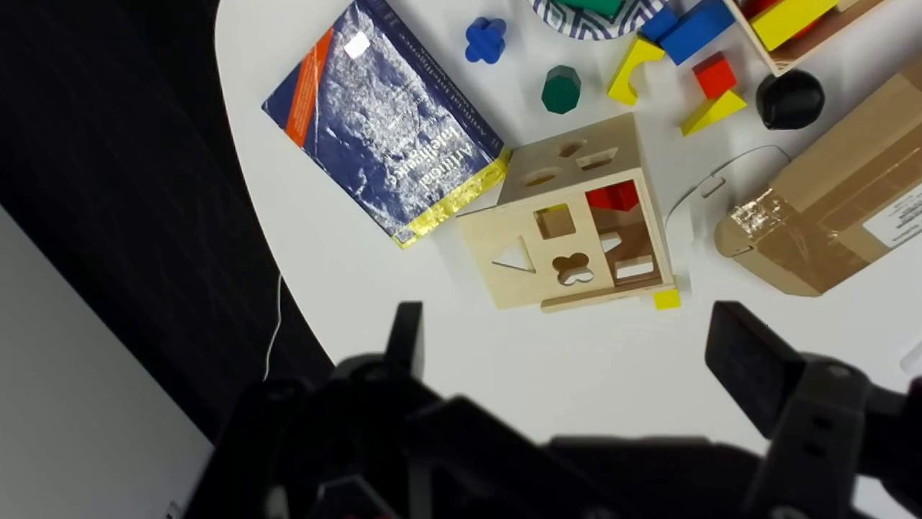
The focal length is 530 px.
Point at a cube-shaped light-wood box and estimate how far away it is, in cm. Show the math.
Position in the image: (585, 236)
Opposite edges: (468, 249), (655, 199)
Span in the image = sqrt((655 - 468)^2 + (249 - 199)^2) = 194 px
Actual span ≈ 19.2 cm
Depth = focal length * actual span / span in the image = 530 * 19.2 / 194 = 52.5 cm
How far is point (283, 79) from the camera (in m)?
0.58
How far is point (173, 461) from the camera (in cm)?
204.6
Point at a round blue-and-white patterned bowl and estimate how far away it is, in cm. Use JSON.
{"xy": [591, 30], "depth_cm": 50.8}
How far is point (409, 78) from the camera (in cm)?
56.0
